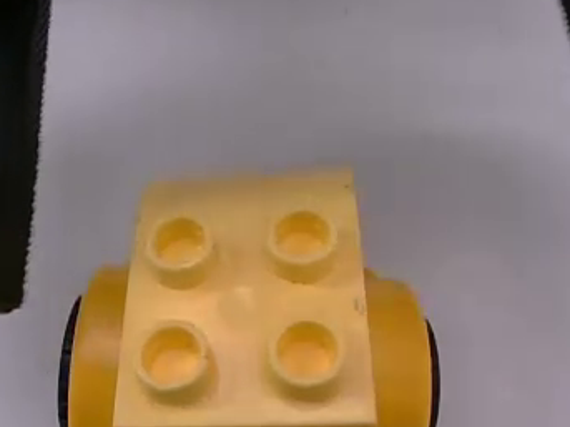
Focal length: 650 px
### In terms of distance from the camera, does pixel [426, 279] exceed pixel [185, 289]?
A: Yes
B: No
A

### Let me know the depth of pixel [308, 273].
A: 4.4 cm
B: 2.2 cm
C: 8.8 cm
C

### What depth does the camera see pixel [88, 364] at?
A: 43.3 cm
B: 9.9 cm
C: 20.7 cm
B

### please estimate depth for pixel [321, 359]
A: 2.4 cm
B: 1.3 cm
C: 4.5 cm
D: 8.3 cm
D

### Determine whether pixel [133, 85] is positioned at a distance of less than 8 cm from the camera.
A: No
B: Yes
A

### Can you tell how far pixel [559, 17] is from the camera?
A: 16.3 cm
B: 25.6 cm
B

